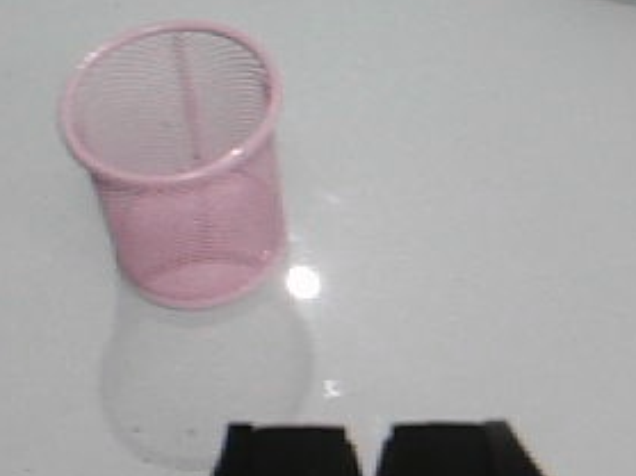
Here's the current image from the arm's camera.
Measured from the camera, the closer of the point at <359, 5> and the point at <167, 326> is the point at <167, 326>.
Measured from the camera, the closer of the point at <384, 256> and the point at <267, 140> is the point at <267, 140>.
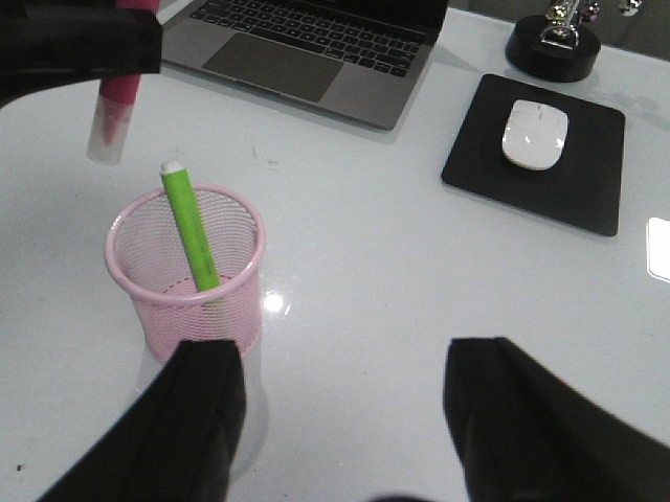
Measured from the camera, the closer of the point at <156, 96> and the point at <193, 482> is the point at <193, 482>.
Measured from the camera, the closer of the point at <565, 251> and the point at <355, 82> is the point at <565, 251>.
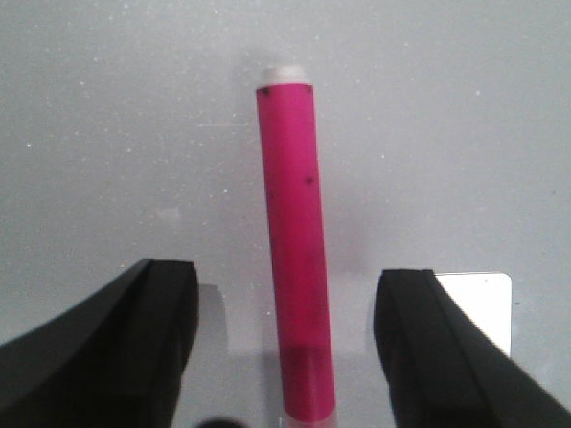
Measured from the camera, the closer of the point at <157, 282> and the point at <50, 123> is the point at <157, 282>.
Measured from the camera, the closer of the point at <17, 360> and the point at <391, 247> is the point at <17, 360>.
